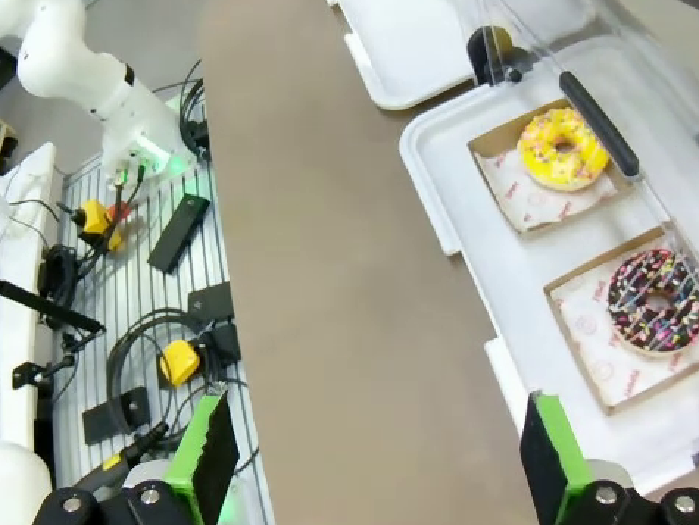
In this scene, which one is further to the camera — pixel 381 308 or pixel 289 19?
pixel 289 19

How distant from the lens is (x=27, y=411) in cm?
80.0

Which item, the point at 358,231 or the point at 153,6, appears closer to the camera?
the point at 358,231

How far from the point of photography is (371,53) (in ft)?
2.271

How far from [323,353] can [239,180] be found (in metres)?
0.286

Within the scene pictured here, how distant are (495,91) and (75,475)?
901mm

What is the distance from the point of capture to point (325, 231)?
0.614 m

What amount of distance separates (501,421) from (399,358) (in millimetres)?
119

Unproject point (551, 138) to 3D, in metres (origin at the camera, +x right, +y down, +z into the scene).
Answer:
(0.207, -0.126, 0.512)

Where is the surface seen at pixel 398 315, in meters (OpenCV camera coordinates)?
(0.049, 0.054, 0.537)

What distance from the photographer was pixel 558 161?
0.503 m

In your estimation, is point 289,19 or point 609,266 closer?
point 609,266

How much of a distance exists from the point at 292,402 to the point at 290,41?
0.555 metres

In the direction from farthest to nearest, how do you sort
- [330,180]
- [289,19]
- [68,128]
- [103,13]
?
[103,13]
[68,128]
[289,19]
[330,180]

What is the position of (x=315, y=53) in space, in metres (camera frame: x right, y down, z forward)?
(-0.051, -0.312, 0.756)

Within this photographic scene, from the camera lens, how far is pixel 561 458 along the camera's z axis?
0.100 m

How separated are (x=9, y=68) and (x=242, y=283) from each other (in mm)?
3640

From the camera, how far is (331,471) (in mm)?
498

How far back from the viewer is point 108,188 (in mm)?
1075

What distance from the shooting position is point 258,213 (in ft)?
2.194

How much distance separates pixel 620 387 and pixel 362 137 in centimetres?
41.5

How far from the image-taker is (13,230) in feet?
3.457

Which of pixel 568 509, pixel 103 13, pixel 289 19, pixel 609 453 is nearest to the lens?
pixel 568 509
